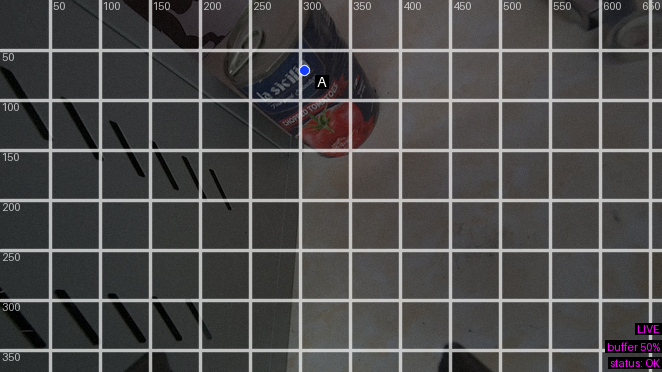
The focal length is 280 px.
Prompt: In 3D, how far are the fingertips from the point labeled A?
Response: about 5.7 in

